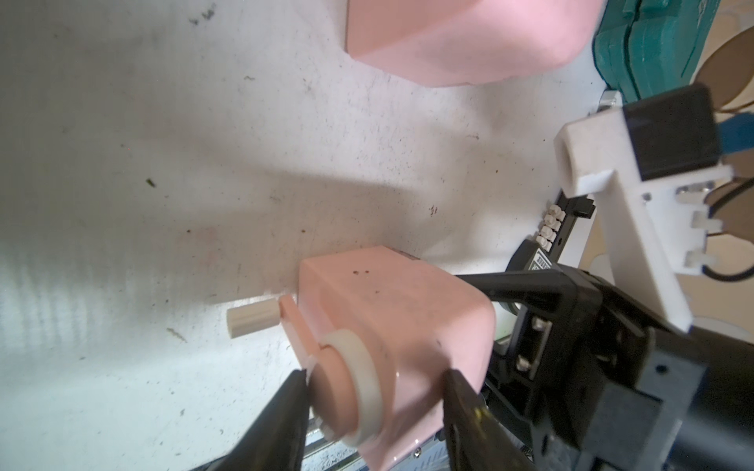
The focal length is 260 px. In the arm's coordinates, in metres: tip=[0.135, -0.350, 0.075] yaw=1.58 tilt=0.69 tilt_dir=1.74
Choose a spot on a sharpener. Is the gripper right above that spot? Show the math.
Sharpener: at (391, 322)
Going straight down, the gripper lands at: (376, 383)
Offset right in the picture: about 0.004 m
Offset up in the picture: about 0.025 m
Picture right, in the arm's axes = (cos(yaw), sin(yaw)) = (cos(1.58), sin(1.58)) = (-0.009, 1.000)
Picture up, in the arm's axes = (-sin(yaw), cos(yaw)) = (-1.000, -0.009)
Move = offset right * picture right + offset up * picture up = 0.004 * (-0.009, 1.000) + 0.025 * (-1.000, -0.009) = (-0.025, 0.004) m
New position = tip + move = (0.135, -0.350) + (-0.025, 0.004) = (0.110, -0.346) m
Length of the move = sqrt((-0.025)^2 + 0.004^2) = 0.025 m
Lined up (within 0.02 m)? 0.025 >= 0.02, so no
